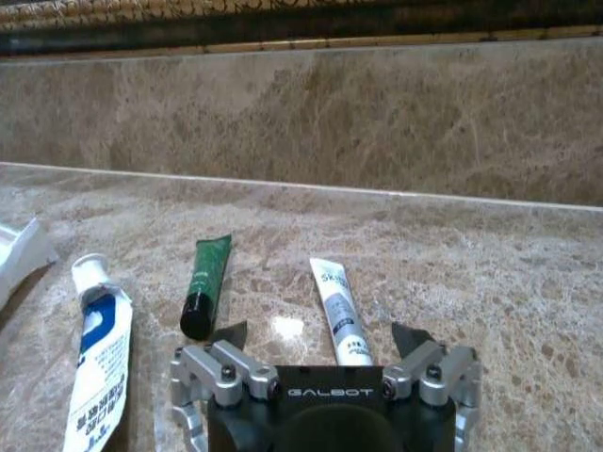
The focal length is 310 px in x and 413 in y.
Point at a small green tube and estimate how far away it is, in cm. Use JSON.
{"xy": [200, 310], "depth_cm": 24.1}
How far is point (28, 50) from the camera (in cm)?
42.3
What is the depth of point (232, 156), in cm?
40.7
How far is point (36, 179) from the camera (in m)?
0.484
